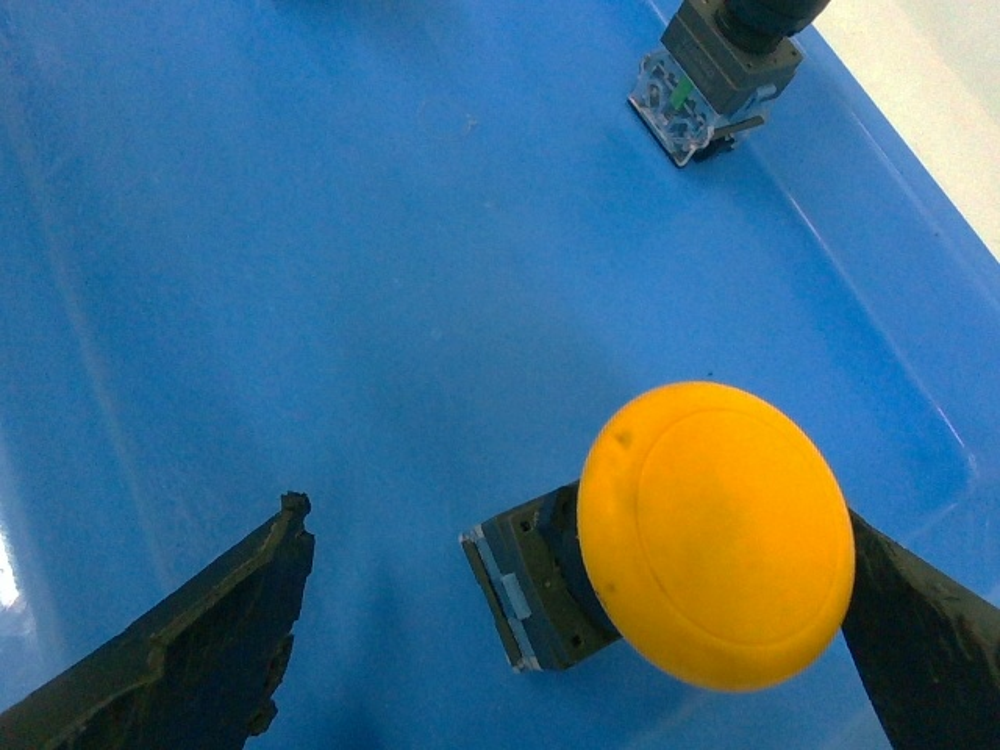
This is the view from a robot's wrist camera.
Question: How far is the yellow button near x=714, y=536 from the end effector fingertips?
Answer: About 0.032 meters

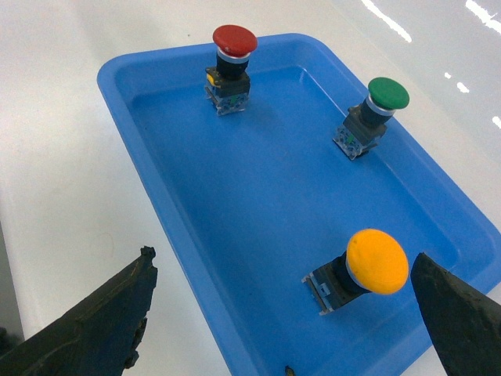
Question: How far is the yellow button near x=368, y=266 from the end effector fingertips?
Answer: About 0.089 meters

